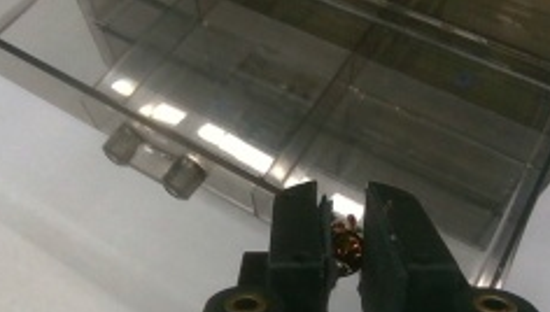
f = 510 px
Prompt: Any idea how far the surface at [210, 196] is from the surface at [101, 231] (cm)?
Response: About 5.6 centimeters, straight-line.

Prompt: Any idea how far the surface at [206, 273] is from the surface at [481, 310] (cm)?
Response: About 17.8 centimeters, straight-line.

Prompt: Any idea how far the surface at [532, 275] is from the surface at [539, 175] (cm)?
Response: About 10.7 centimeters, straight-line.

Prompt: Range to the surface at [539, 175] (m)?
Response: 0.140 meters or so.

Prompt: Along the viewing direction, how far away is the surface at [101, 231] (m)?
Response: Roughly 0.246 meters.

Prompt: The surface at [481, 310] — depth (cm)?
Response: Around 6.8 centimeters.

